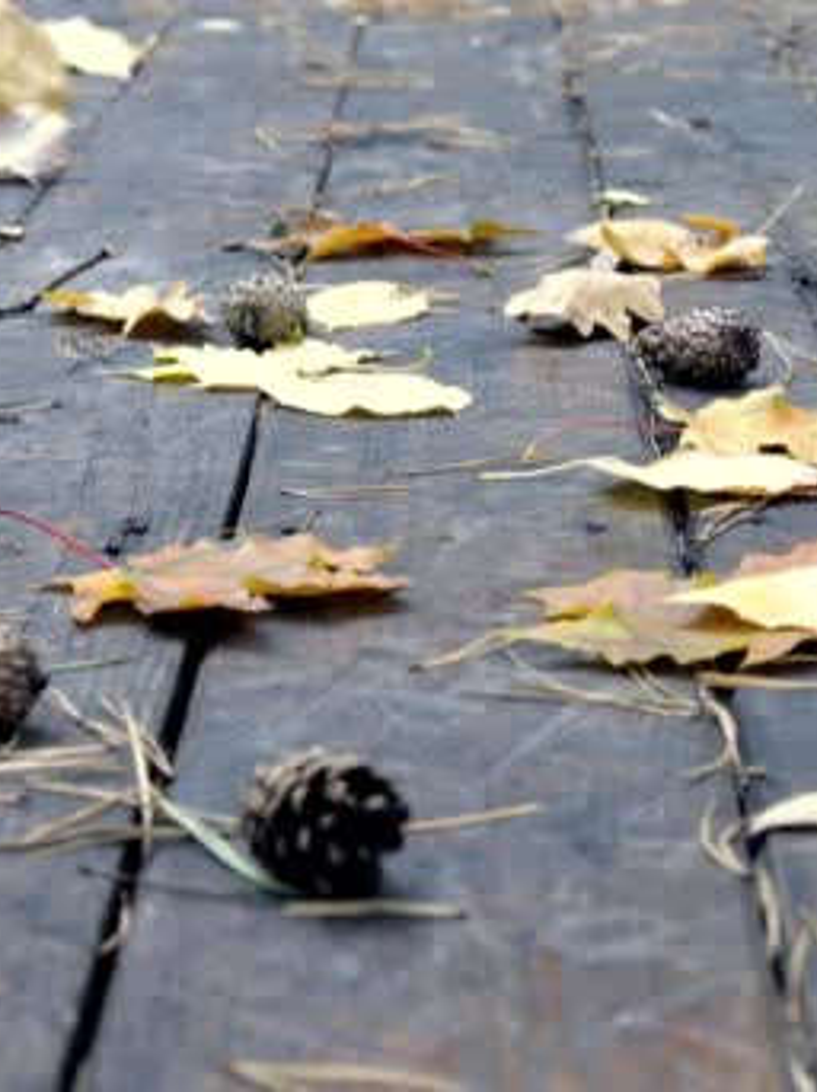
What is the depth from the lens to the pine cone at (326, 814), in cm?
119.5
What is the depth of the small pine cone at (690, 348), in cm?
157.3
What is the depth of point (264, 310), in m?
1.626
